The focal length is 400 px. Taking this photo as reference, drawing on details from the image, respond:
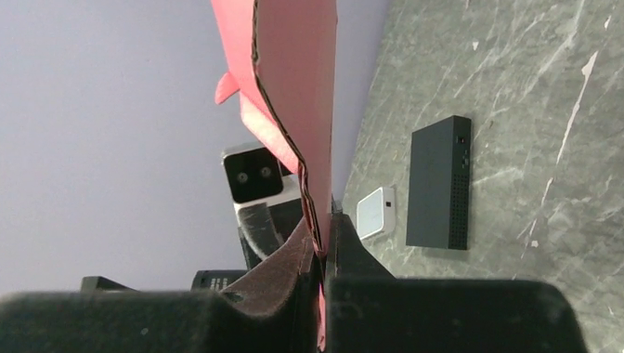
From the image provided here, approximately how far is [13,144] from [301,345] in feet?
2.765

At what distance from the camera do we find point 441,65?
0.555 meters

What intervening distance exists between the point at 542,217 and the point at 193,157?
63.3 cm

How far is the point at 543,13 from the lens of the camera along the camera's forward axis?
38.2cm

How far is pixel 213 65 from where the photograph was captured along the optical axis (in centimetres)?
75.9

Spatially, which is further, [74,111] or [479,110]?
[74,111]

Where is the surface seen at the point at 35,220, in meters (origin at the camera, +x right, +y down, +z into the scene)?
(-0.502, 0.080, 0.777)

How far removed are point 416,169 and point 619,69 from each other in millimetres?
271

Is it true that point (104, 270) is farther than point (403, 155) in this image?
Yes

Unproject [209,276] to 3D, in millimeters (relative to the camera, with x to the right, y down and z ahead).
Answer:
(-89, 87, 364)

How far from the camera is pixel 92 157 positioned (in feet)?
2.507

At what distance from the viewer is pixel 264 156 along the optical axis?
12.61 inches

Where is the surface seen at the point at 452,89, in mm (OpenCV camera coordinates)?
(189, -116, 522)

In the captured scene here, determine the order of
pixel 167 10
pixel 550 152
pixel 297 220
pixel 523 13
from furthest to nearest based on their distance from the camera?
pixel 167 10
pixel 523 13
pixel 550 152
pixel 297 220

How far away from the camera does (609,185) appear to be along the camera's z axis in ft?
0.968

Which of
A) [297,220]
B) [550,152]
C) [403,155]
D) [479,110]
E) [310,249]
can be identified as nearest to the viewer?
[310,249]

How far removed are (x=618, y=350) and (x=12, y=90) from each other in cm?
88.2

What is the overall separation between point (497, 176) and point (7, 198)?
0.811 metres

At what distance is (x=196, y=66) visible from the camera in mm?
753

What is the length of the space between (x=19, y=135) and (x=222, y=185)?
35.0cm

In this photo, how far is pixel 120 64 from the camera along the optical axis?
2.387 ft

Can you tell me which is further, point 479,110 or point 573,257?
point 479,110

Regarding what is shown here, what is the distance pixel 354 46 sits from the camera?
80.0 cm
